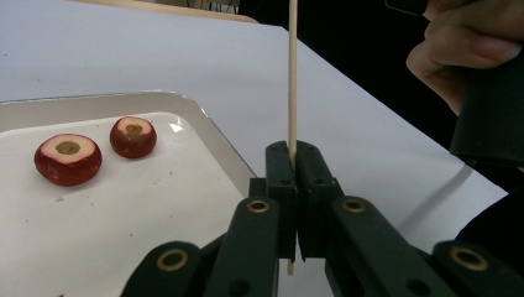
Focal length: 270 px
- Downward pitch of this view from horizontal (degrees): 38 degrees
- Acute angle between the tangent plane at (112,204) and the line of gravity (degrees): 89 degrees
